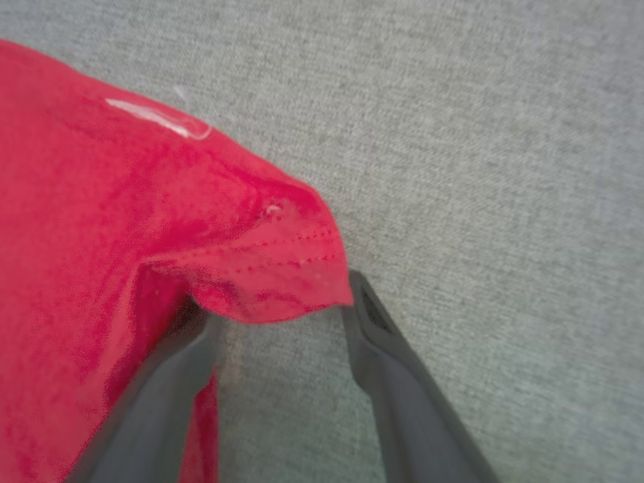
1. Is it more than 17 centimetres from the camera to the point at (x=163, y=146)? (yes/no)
no
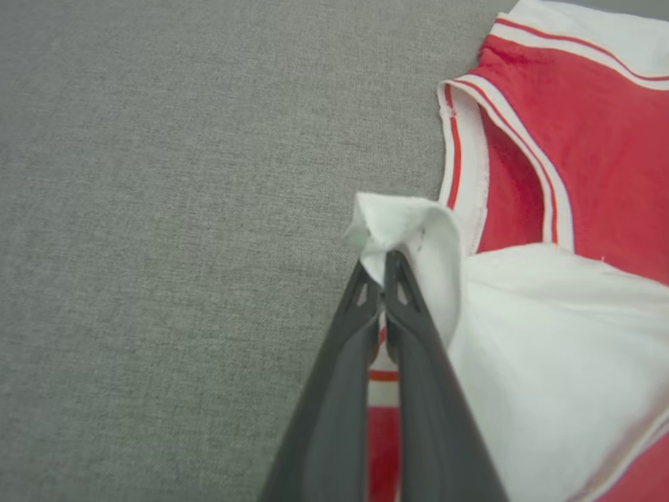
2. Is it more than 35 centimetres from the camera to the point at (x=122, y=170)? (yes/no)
no
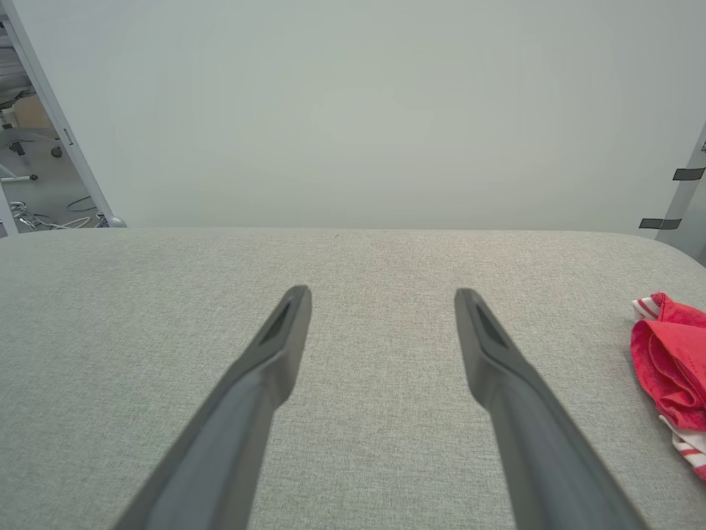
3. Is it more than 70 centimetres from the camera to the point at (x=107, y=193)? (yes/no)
yes
